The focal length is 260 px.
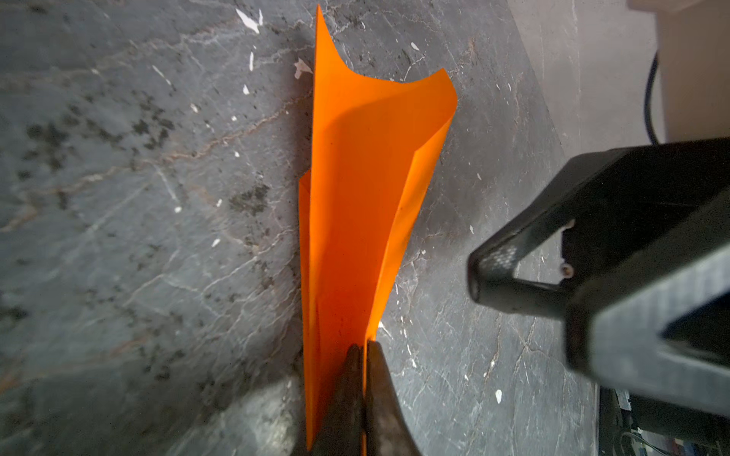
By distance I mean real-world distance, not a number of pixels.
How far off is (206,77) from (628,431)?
0.467 m

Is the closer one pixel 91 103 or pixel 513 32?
pixel 91 103

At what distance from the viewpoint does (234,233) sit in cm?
8.2

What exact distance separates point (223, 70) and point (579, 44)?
0.603 m

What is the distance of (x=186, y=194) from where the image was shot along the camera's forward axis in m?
0.075

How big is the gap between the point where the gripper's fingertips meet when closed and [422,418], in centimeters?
4.7

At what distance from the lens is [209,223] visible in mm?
78

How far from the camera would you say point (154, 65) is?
7.8cm

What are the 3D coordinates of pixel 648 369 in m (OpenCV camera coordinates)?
(0.056, 0.028, 0.050)

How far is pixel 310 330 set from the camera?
0.088 meters

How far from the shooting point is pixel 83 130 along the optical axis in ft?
0.211

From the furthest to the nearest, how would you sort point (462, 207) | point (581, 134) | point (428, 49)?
point (581, 134)
point (428, 49)
point (462, 207)

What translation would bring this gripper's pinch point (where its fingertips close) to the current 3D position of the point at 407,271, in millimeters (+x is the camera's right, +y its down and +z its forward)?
(23, -25, 35)

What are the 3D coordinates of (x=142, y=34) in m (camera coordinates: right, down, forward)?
(-0.068, -0.052, 0.077)

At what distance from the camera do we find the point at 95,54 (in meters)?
0.069

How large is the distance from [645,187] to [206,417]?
0.531ft

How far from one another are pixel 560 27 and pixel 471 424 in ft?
1.968

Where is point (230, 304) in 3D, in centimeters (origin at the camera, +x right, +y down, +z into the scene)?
(-4.0, 2.5, 7.7)

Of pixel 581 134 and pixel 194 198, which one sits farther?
pixel 581 134

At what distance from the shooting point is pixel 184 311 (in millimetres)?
69

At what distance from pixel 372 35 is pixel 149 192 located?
0.144 m

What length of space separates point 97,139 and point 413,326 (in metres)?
0.129

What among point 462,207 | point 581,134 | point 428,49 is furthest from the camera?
point 581,134

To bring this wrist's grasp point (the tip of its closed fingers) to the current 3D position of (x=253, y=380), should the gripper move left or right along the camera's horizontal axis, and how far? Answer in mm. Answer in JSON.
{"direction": "left", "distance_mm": 32}

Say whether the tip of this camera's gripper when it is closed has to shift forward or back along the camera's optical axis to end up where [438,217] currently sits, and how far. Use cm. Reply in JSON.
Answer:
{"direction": "forward", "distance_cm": 6.3}

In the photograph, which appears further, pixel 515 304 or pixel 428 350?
pixel 428 350

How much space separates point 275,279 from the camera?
0.087 meters
